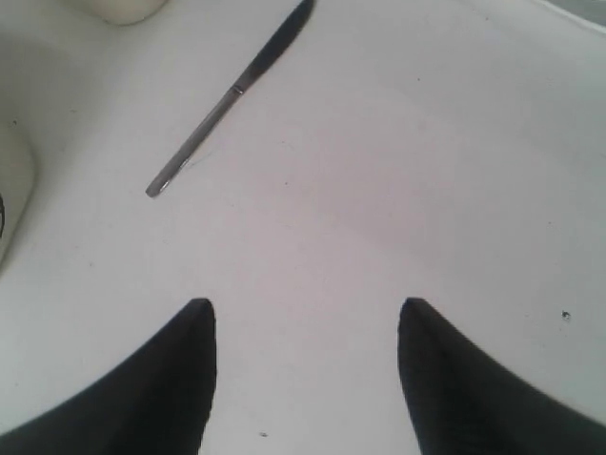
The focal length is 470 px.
When point (x=24, y=125) and point (x=270, y=237) are compared by camera distance, the farther is point (x=24, y=125).
Point (x=427, y=437) lies at roughly 10.0 cm from the camera.
In this image, the depth of point (x=220, y=328) is roughly 34.3 cm.
The camera sees point (x=24, y=332) at a depth of 37.0 cm.
distance from point (x=24, y=125) to point (x=270, y=237) is roughly 25.5 cm
From where the picture was taken, point (x=424, y=114) is about 34.4 cm away.
In this image, the depth of point (x=240, y=127) is roughly 37.4 cm.
In the real scene, point (x=240, y=127) and point (x=220, y=328) are separated by 15.7 cm, point to point.
